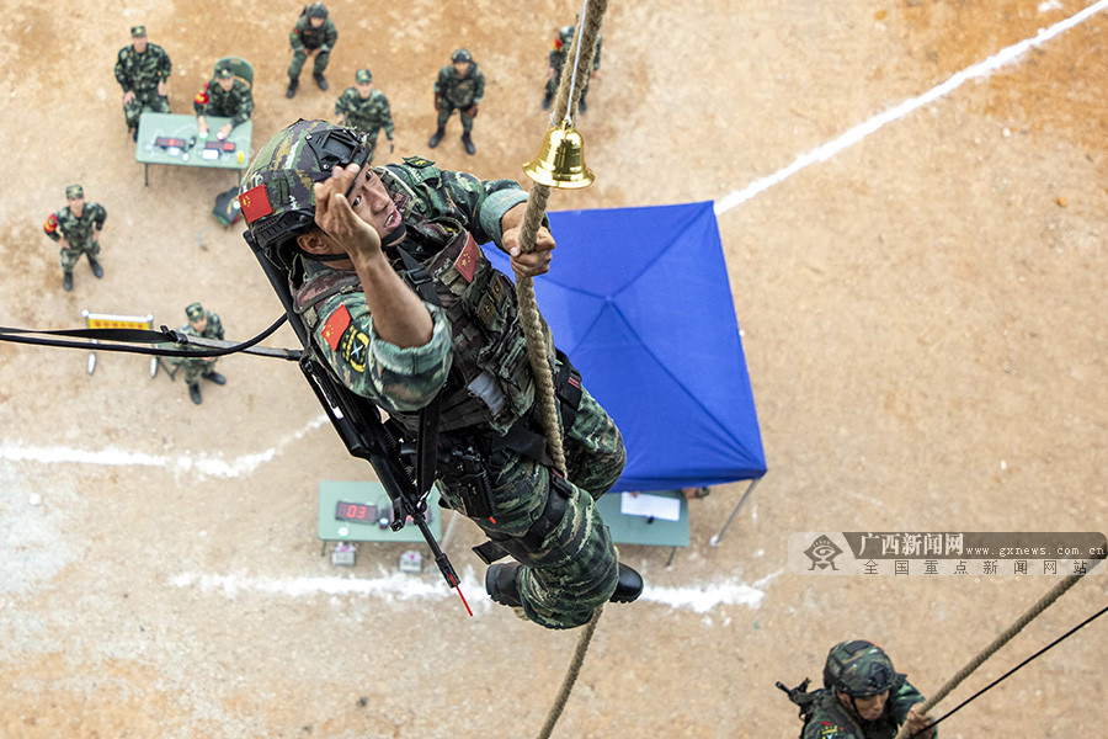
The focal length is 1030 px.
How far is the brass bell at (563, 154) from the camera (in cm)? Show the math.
Edge pixels: (523, 171), (592, 171)
Physical size: about 22.6 cm
Size in the image = 592 - 523 = 69 px
Depth = focal length * physical size / size in the image = 1030 * 22.6 / 69 = 337.4 cm
